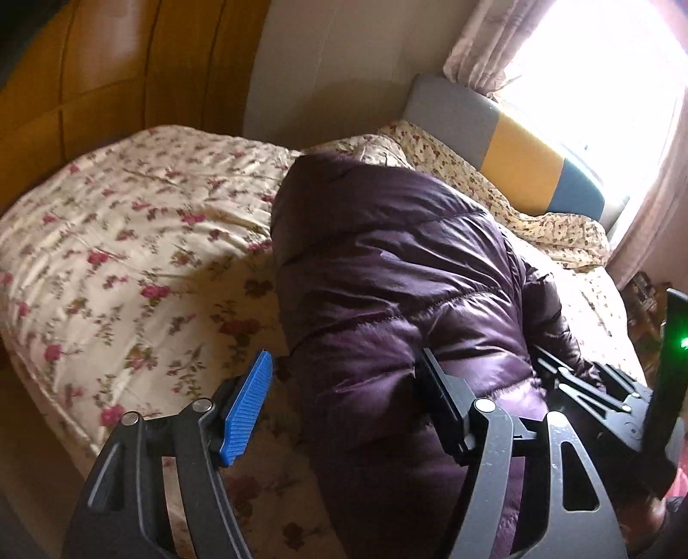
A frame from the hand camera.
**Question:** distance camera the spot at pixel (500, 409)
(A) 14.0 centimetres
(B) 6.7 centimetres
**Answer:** B

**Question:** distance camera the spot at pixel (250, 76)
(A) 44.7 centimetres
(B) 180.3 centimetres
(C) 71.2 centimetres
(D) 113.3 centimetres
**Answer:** D

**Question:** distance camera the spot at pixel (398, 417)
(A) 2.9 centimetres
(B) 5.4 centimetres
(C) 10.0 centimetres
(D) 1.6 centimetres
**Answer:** C

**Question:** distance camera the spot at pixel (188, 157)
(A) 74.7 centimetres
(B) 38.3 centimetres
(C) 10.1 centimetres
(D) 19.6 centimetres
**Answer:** B

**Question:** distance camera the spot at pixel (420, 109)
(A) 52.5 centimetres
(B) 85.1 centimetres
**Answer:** B

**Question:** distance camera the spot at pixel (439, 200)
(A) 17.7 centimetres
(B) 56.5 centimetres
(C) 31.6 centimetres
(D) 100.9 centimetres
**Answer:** A

